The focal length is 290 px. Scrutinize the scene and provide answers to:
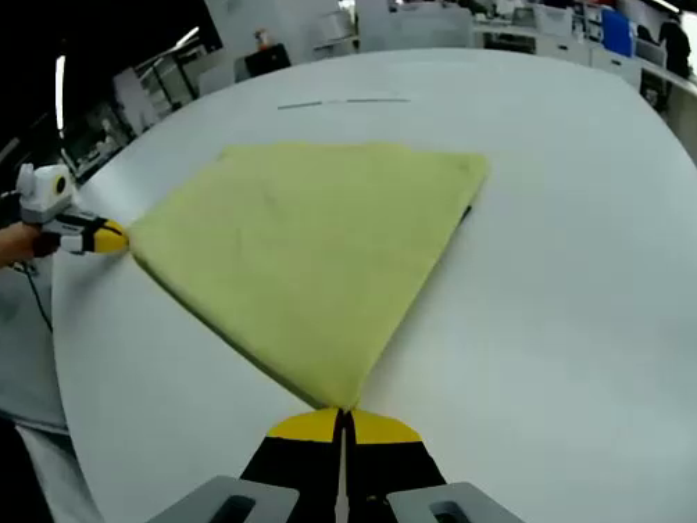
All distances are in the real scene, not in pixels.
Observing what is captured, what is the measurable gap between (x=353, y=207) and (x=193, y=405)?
0.17 metres

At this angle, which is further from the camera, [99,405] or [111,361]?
[111,361]

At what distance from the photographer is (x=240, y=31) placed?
228.1 centimetres

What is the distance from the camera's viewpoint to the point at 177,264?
0.22 metres

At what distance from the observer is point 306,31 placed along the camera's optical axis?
2.29m

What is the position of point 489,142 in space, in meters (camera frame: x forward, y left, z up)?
(0.249, -0.139, 0.118)

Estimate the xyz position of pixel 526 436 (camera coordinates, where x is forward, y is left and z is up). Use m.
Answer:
(0.090, -0.075, -0.071)

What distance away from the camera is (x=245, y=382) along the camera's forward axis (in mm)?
141

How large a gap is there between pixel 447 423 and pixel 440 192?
15.2 cm

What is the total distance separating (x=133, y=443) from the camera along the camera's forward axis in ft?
0.40

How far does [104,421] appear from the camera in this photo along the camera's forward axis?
0.446 feet

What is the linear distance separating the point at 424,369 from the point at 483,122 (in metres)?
0.29

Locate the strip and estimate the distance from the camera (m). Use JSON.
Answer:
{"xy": [343, 100], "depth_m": 0.449}

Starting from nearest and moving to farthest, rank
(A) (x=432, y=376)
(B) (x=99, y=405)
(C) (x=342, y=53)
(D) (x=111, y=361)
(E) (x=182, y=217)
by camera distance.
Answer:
1. (A) (x=432, y=376)
2. (B) (x=99, y=405)
3. (D) (x=111, y=361)
4. (E) (x=182, y=217)
5. (C) (x=342, y=53)

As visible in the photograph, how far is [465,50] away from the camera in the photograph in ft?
2.20

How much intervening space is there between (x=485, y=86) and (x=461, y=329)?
43.8 cm

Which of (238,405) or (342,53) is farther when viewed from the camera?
(342,53)

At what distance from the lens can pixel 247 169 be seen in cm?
31.4
